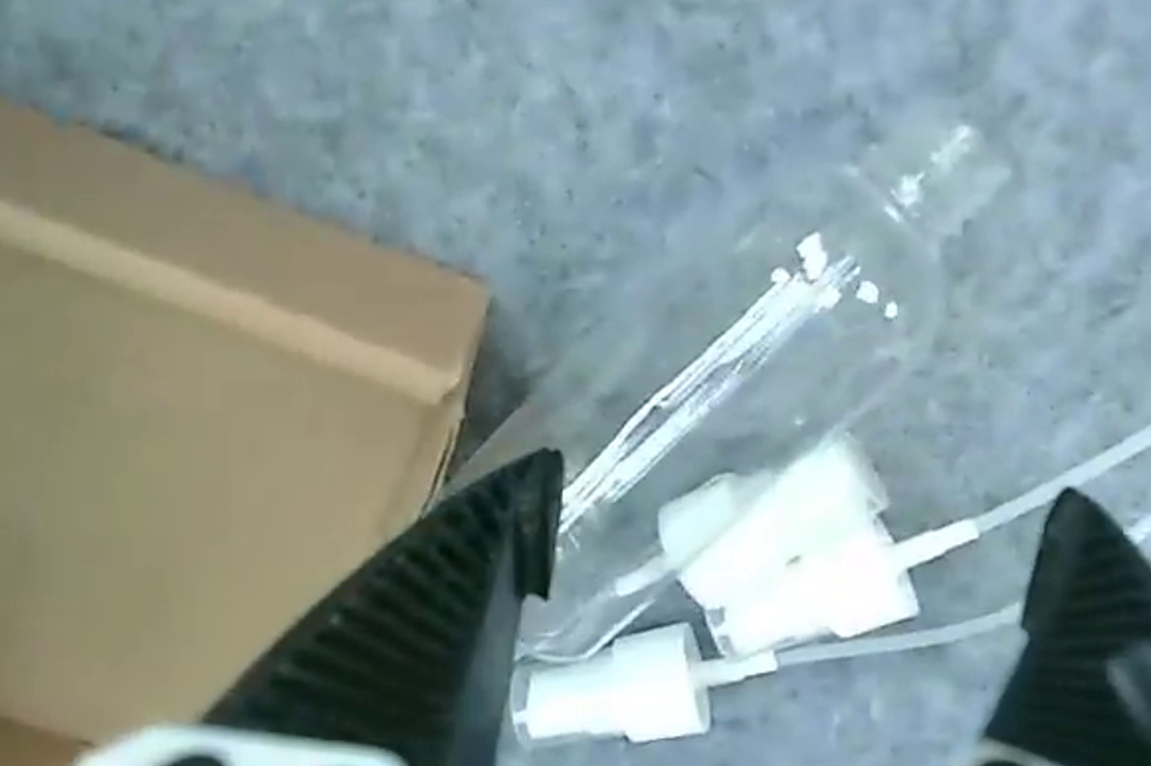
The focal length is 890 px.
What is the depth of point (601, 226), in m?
0.163
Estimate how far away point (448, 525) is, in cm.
10.4
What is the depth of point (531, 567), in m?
0.111
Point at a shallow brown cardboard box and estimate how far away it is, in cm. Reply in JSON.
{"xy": [226, 381], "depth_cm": 17.5}
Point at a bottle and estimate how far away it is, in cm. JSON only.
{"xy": [771, 327], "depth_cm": 17.1}
